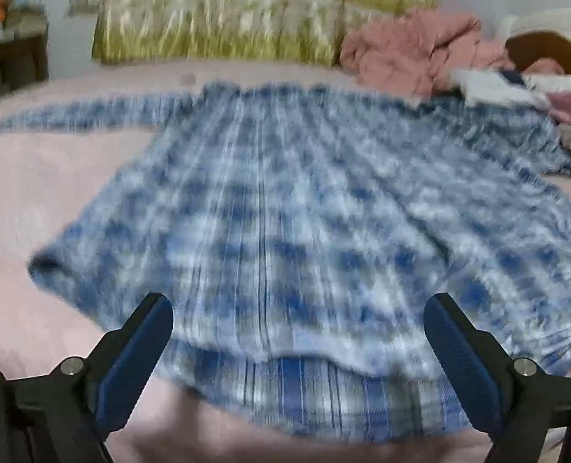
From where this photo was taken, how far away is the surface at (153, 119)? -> Approximately 52.5 centimetres.
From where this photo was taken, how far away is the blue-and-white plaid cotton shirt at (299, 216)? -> Approximately 28.8 centimetres.
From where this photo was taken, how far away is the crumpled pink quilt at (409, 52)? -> Approximately 108.4 centimetres.
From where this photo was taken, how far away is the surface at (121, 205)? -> Approximately 25.4 centimetres.
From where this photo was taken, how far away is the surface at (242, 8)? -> Approximately 125.6 centimetres.
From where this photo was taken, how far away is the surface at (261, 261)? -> Approximately 22.7 centimetres.
